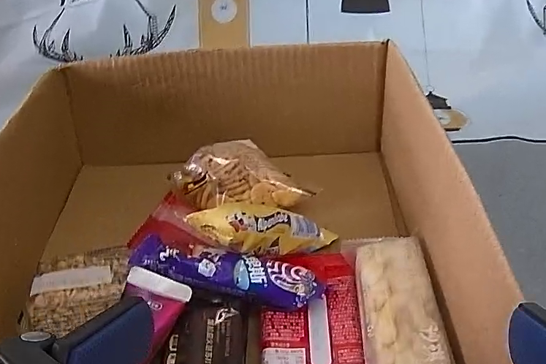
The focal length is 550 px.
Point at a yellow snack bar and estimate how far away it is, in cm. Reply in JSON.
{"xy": [245, 228], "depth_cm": 30.7}
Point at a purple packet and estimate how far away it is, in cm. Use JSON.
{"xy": [278, 284], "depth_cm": 30.6}
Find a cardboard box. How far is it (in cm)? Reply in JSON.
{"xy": [79, 165], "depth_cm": 44.8}
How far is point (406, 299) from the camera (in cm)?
29.7
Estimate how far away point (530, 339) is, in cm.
11.9
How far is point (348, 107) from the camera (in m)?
0.448
